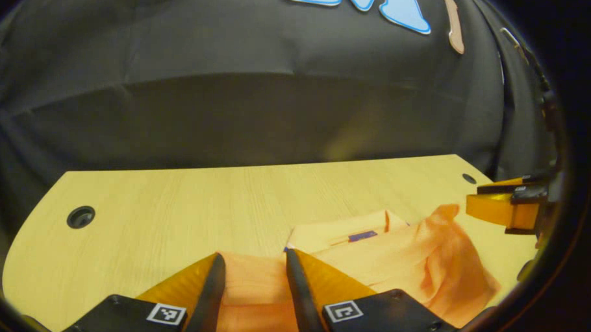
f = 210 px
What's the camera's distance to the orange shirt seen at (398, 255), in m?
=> 0.213 meters
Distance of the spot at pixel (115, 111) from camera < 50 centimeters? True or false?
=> true
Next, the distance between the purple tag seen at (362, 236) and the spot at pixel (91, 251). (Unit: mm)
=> 351 millimeters
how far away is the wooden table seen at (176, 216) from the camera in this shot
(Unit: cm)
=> 24.0 centimeters
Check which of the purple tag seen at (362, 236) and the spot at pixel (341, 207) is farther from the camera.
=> the spot at pixel (341, 207)
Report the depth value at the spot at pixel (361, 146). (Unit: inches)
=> 17.5 inches
